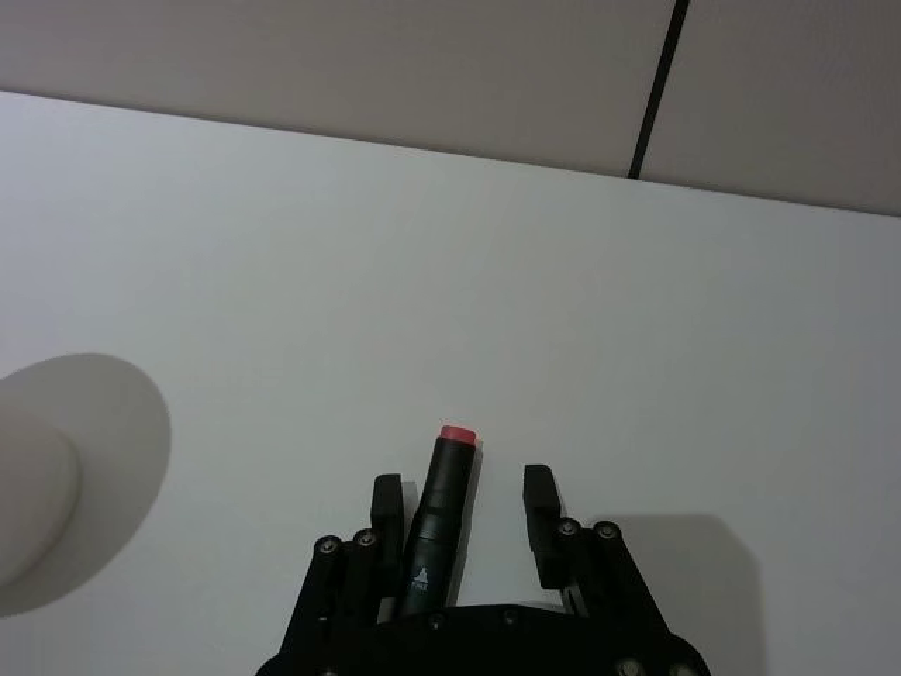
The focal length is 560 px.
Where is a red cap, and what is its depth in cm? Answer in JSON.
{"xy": [452, 433], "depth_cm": 18.3}
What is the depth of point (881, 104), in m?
0.199
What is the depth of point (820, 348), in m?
0.196
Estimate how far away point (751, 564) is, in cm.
17.1
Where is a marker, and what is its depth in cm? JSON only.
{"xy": [430, 552], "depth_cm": 16.0}
